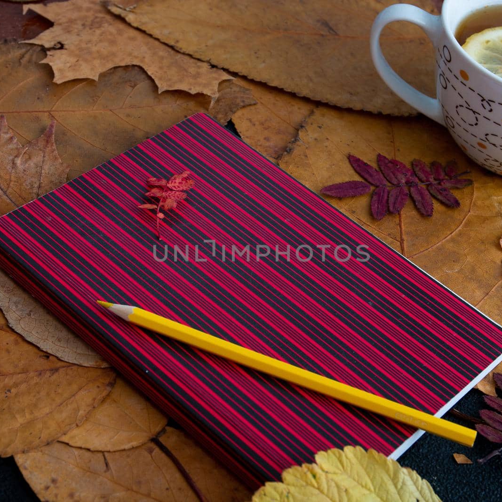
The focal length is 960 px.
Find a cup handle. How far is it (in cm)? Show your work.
Pixel: (386, 68)
Edge pixels: (397, 3), (419, 110)
Span in the image = √((419 - 397)² + (110 - 3)²) = 109 px
Actual span ≈ 5.5 cm
Distance = focal length × actual span / span in the image = 960 × 5.5 / 109 = 48.4 cm
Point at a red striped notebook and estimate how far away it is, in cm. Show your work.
Pixel: (247, 298)
Edge pixels: (21, 208), (465, 389)
Span in the image = √((465 - 21)² + (389 - 208)²) = 479 px
Actual span ≈ 20.3 cm
Distance = focal length × actual span / span in the image = 960 × 20.3 / 479 = 40.7 cm
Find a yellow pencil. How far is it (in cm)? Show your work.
Pixel: (293, 375)
Edge pixels: (98, 302), (474, 438)
Span in the image = √((474 - 98)² + (438 - 302)²) = 400 px
Actual span ≈ 15.9 cm
Distance = focal length × actual span / span in the image = 960 × 15.9 / 400 = 38.2 cm
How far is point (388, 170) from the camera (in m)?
0.472
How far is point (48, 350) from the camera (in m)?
0.401
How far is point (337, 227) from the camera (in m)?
0.432
